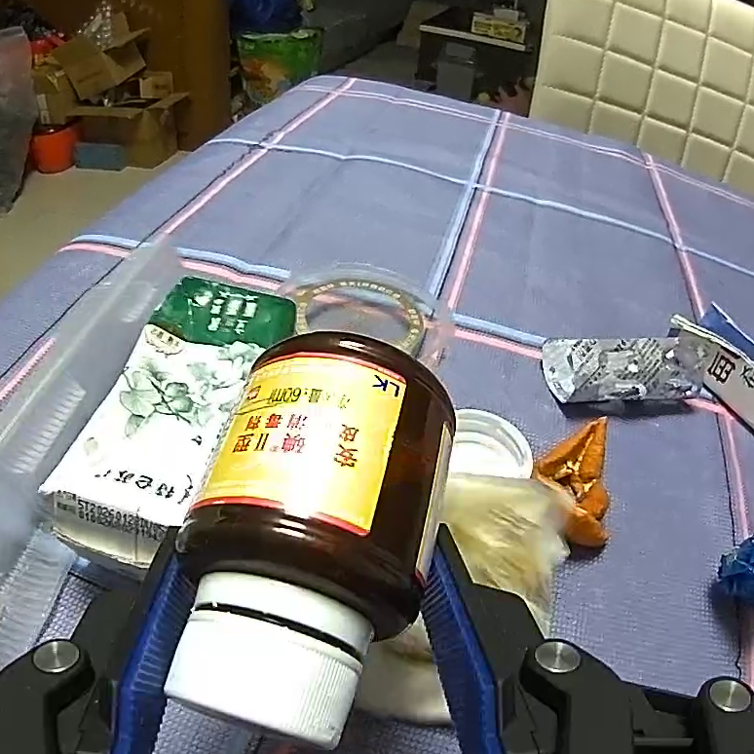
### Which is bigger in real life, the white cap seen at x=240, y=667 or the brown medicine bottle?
the brown medicine bottle

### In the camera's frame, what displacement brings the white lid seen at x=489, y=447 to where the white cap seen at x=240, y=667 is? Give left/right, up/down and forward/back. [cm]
7.7 cm left, 2.1 cm down and 13.7 cm back

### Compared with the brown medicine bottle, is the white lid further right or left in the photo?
right

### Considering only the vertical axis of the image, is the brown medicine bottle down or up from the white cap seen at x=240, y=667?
up

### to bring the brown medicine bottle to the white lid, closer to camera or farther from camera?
farther

